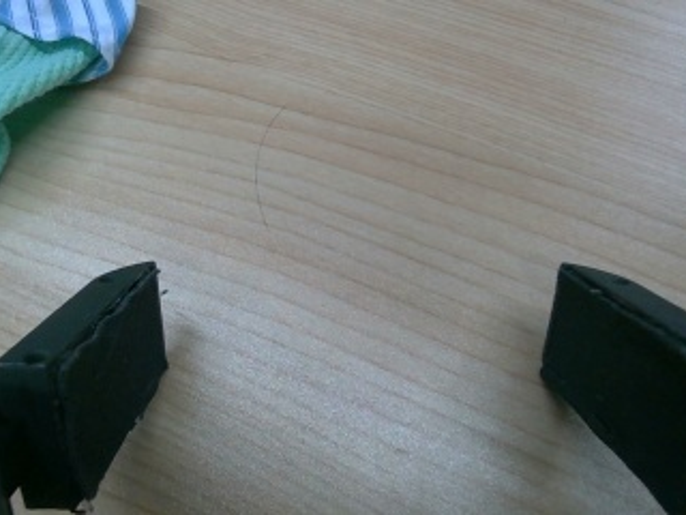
Prompt: How much distance separates the camera from the point at (x=562, y=56)?
(A) 150 mm
(B) 271 mm
(C) 83 mm
Response: A

Prompt: Distance from the point at (x=562, y=445) to the point at (x=176, y=434)?
(A) 76 mm
(B) 54 mm
(C) 107 mm
Response: A

Prompt: Find the depth of the point at (x=71, y=243).
(A) 109 mm
(B) 238 mm
Response: A

Prompt: Which of the point at (x=663, y=329) and the point at (x=562, y=445) is at the greater distance from the camera?
(A) the point at (x=562, y=445)
(B) the point at (x=663, y=329)
Response: A

